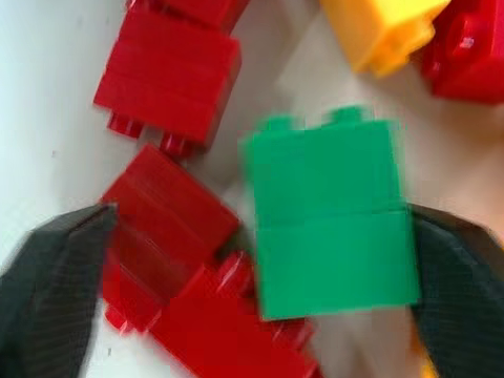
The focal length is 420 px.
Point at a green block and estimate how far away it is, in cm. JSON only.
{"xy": [331, 214], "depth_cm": 8.6}
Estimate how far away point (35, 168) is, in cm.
11.7
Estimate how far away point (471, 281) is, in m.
0.068
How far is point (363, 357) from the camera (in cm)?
10.2
